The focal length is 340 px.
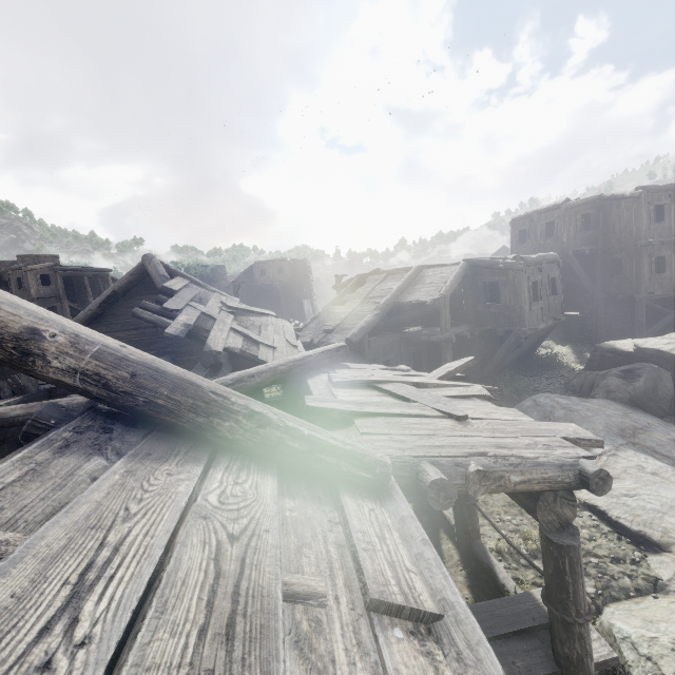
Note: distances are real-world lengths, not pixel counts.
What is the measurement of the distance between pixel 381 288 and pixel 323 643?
16.7 m

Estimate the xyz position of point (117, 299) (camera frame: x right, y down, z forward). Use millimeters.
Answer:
(-6877, -1204, 10555)

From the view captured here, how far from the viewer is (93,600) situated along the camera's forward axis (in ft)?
3.30

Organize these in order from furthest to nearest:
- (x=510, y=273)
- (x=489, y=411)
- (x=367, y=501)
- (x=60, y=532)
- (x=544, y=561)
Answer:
1. (x=510, y=273)
2. (x=489, y=411)
3. (x=544, y=561)
4. (x=367, y=501)
5. (x=60, y=532)

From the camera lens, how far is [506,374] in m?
14.8

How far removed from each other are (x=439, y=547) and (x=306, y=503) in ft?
18.4

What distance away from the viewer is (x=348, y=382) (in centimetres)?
582

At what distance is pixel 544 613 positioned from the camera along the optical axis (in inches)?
183

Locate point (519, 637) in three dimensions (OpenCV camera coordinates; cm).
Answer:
(238, 392, 441)

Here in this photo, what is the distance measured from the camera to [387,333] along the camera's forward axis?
625 inches

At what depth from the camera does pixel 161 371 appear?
2.37m

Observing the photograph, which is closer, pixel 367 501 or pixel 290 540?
pixel 290 540

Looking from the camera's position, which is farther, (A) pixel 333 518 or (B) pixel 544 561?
(B) pixel 544 561

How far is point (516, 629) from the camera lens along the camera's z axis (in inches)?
175

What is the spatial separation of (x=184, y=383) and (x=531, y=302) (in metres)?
15.2

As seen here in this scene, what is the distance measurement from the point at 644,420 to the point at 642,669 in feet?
24.2

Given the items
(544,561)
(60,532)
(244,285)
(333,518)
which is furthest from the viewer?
(244,285)

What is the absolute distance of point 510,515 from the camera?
23.6 ft

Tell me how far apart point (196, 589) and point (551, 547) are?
13.9 ft

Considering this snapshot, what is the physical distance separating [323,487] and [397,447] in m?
1.21

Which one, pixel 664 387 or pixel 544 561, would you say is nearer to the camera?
pixel 544 561

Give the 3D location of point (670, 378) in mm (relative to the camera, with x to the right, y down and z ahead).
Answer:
(10815, 1320, 10969)

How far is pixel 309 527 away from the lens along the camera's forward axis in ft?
6.61
